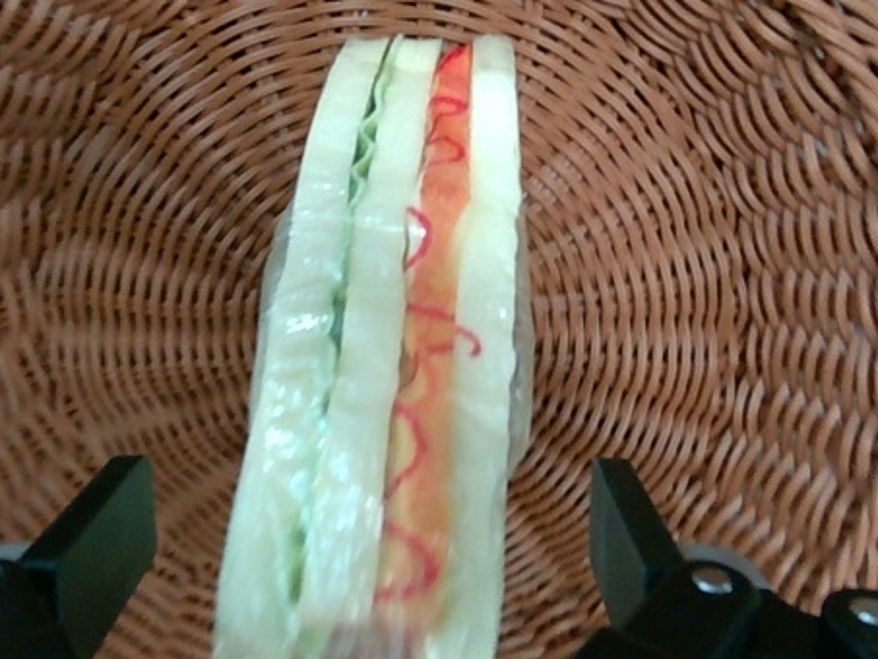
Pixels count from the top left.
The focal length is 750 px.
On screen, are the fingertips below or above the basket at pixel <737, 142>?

Below

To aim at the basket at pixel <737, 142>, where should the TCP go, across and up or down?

9.9 cm to the right, then 6.8 cm up

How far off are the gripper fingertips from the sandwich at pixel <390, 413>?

Approximately 3.0 cm

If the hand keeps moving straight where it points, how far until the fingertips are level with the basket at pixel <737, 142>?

Approximately 6.2 cm

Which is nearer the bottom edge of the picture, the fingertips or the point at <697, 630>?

The point at <697, 630>

